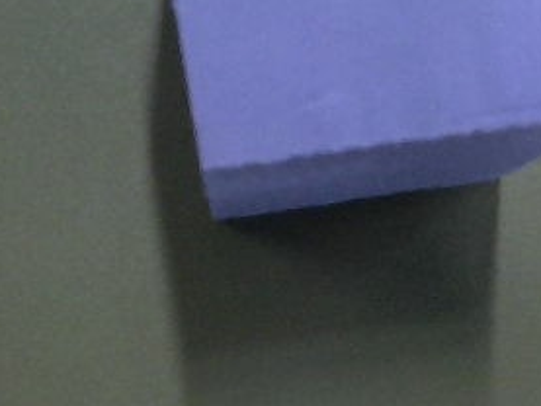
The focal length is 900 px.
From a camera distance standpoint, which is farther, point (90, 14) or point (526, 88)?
point (90, 14)

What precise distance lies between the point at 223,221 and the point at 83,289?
3.1 centimetres

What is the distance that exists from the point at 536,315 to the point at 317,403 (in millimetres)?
48

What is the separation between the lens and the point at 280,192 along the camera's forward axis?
0.155m

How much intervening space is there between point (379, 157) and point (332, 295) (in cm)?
5.2

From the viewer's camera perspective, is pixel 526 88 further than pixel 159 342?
No

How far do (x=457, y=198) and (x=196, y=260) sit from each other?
0.179ft

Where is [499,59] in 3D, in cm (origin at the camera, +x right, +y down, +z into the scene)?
(3.1, -2.0, 12.7)

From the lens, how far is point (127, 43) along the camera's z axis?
18.6 centimetres

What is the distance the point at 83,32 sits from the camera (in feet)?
0.612

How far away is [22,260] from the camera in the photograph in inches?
7.10

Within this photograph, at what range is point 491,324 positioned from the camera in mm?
182

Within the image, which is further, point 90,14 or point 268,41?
point 90,14

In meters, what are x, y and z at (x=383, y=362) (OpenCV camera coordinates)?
(0.023, 0.032, 0.180)

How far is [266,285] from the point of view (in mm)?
181

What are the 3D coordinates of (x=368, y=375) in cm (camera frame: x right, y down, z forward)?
(2.0, 3.5, 17.9)

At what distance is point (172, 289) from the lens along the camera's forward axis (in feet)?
0.592

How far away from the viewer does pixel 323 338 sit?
18.0 cm

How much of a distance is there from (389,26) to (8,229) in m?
0.092

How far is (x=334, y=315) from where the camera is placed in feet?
0.593
